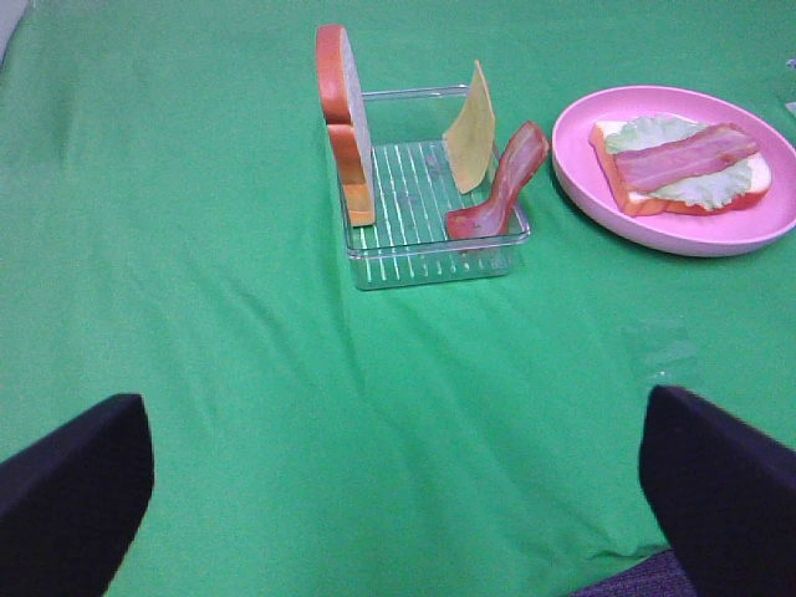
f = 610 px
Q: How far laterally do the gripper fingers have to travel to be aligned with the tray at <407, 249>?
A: 1.3 cm to the right
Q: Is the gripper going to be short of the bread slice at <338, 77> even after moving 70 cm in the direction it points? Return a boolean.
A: false
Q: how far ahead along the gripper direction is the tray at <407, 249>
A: about 30.9 cm
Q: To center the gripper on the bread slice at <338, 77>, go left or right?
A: left
